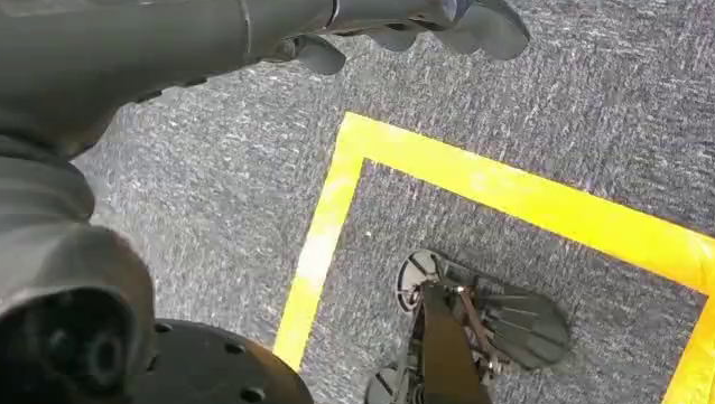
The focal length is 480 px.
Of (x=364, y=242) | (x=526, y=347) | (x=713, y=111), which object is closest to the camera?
(x=713, y=111)

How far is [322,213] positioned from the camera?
800 mm

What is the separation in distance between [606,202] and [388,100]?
0.343m

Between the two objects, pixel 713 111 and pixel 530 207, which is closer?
pixel 713 111

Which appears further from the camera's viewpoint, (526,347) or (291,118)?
(291,118)

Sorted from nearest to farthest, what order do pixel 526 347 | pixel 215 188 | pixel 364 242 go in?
pixel 526 347 < pixel 364 242 < pixel 215 188

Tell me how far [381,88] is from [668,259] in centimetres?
45.0

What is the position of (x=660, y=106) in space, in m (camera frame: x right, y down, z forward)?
(0.343, -0.108, 0.505)

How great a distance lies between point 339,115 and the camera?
77.8 cm

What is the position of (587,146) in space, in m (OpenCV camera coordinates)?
(0.279, -0.068, 0.553)

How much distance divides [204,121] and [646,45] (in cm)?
78.1

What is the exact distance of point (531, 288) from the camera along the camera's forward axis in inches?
23.35

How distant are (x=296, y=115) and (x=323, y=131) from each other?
6.7 cm

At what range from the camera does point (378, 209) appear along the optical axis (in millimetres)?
735

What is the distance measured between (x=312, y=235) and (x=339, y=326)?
0.503 ft

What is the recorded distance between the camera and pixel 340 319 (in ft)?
2.573

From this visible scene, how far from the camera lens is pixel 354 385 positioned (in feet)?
2.527

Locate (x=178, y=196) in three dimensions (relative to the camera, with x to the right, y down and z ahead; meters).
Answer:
(-0.363, -0.013, 1.023)

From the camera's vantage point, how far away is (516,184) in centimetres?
60.5

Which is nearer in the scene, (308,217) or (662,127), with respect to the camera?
(662,127)

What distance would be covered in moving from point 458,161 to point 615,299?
26.2 cm

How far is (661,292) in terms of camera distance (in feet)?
1.663

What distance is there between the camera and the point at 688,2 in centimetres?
48.7
